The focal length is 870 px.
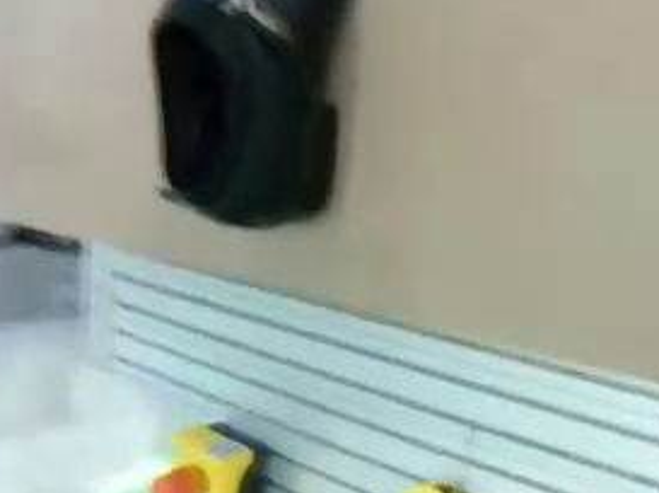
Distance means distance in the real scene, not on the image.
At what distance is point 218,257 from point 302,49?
184 mm

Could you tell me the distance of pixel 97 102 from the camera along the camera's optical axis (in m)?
0.709

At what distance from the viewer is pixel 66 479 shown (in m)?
0.801

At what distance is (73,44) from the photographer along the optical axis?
730 mm

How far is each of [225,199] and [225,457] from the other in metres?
0.352

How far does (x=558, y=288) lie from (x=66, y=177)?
1.536 ft

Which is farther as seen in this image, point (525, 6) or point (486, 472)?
point (486, 472)

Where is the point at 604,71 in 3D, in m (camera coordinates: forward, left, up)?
(0.423, -0.136, 0.091)

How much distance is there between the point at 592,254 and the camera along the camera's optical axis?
0.435 meters

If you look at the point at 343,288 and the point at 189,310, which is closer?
the point at 343,288

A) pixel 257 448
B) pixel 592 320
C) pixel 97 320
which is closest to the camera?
pixel 592 320

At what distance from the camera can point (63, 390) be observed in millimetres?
2039

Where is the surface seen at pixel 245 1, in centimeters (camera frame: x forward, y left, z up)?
(48.4, 5.0, 13.9)

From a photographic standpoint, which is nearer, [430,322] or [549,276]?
[549,276]

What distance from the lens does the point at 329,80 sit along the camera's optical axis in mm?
542

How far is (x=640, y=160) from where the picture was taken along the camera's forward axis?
413 millimetres

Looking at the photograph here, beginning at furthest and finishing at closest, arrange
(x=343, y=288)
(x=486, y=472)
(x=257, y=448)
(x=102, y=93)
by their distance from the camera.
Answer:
(x=257, y=448) → (x=102, y=93) → (x=486, y=472) → (x=343, y=288)

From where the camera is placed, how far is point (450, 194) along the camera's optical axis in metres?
0.490

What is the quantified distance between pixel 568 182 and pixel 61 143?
1.565 feet

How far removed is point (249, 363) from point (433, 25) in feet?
1.384

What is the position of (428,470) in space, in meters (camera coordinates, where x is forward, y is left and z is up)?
(0.686, -0.078, -0.179)

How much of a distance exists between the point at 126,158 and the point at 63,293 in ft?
6.178

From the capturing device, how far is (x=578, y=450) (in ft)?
1.949
